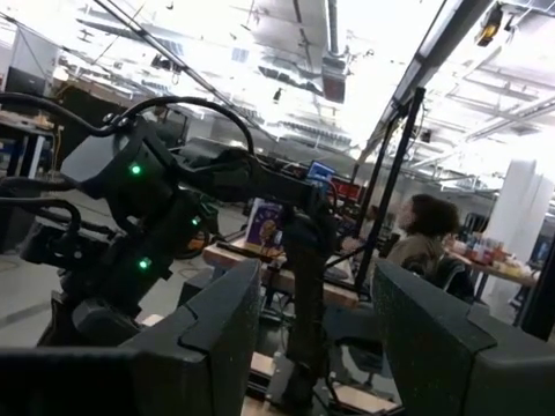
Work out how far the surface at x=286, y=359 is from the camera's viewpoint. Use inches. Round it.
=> 29 in
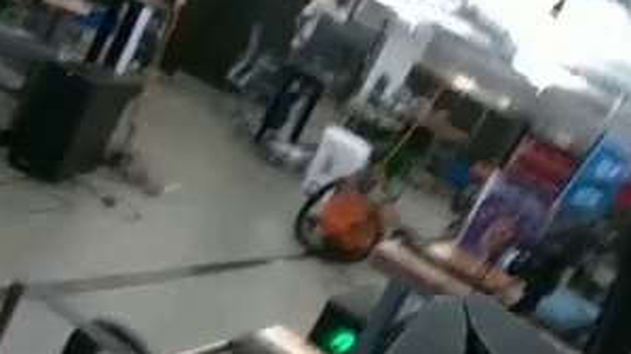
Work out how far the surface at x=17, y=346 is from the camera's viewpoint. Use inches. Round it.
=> 97 in
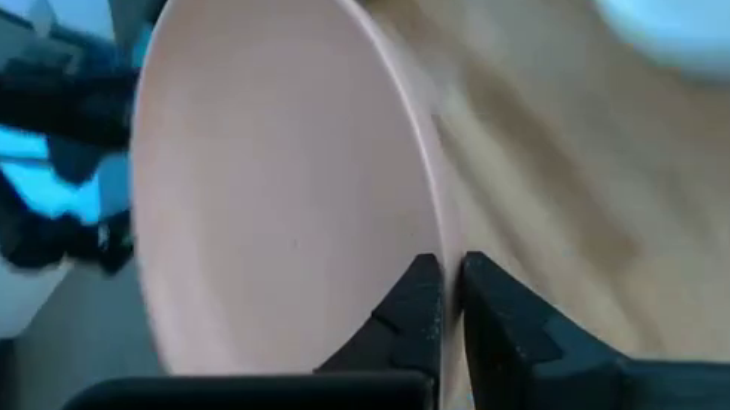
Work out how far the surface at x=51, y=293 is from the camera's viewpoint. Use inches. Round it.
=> 132 in
